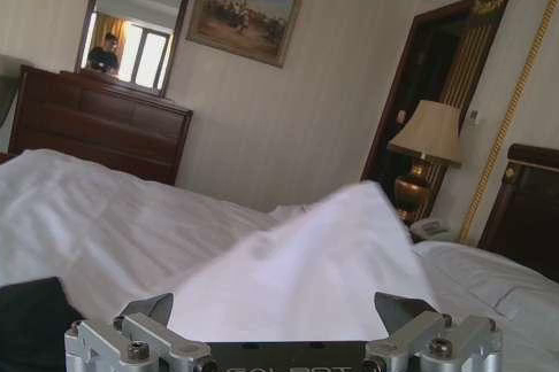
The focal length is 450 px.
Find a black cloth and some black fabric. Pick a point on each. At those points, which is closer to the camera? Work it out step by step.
Black cloth: pixel (101, 60), depth ≈ 342.1 cm
Black fabric: pixel (12, 341), depth ≈ 55.1 cm
Comparison: 55.1 < 342.1
Answer: black fabric
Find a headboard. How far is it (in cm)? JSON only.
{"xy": [551, 222], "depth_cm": 188.3}
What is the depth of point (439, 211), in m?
2.717
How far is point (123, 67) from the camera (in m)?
3.464
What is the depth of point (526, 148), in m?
2.082
